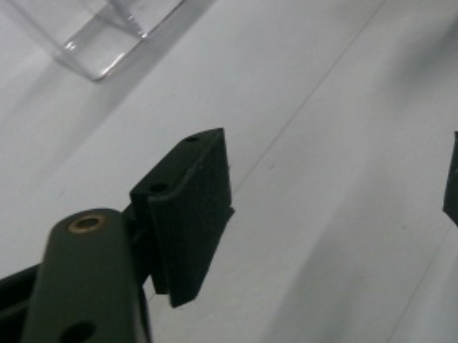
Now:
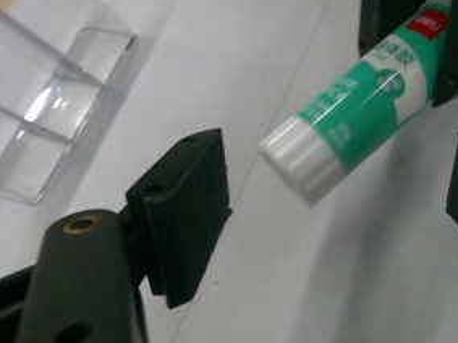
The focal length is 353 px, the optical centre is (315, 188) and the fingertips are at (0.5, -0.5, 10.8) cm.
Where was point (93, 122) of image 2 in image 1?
[169, 25]
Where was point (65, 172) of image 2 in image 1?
[135, 61]
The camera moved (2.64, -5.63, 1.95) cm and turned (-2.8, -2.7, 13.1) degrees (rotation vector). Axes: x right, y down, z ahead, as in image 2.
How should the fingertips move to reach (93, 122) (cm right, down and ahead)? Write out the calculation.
Same point in image 1: (169, 25)
Lens distortion: small
Corrected for the turn = (169, 25) rotated by (2.8, 2.7, -13.1) degrees = (150, 43)
Parallax in y = 43 - 122 = -79 px
Pixels from centre = 43 - 188 = -145 px
Depth = (focal length * move down - pixels from centre * move ahead) / parallax = (353 * (-5.63) - (-145) * 1.95) / (-79) = (-1987.39 - (-282.75)) / (-79) = -1704.64 / (-79) = 21.6 cm
Right of the camera: about -13.8 cm
Down from the camera: about -4.1 cm
From the fingertips = (right, down, depth) - fingertips = (-13.8, -4.1, 21.6) - (0.5, -0.5, 10.8) = (-14.3, -3.6, 10.8) cm
Between the fingers? no
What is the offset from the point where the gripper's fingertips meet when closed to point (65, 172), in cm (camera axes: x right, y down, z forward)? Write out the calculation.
Same point in image 1: (135, 61)
Lens distortion: small
Corrected for the turn = (135, 61) rotated by (2.8, 2.7, -13.1) degrees = (127, 87)
Parallax in y = 87 - 172 = -85 px
Pixels from centre = 87 - 188 = -101 px
Depth = (focal length * move down - pixels from centre * move ahead) / parallax = (353 * (-5.63) - (-101) * 1.95) / (-85) = (-1987.39 - (-196.95)) / (-85) = -1790.44 / (-85) = 21.1 cm
Right of the camera: about -15.1 cm
Down from the camera: about -1.0 cm
From the fingertips = (right, down, depth) - fingertips = (-15.1, -1.0, 21.1) - (0.5, -0.5, 10.8) = (-15.6, -0.5, 10.3) cm
Between the fingers? no
